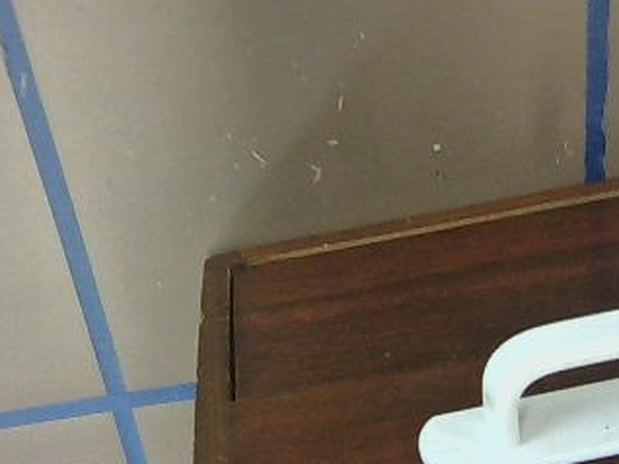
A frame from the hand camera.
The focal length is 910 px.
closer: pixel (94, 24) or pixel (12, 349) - Pixel (94, 24)
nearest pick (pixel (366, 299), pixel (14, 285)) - Pixel (366, 299)
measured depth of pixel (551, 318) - 32.5 cm
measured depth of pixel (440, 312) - 34.2 cm
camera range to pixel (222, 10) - 36.7 cm
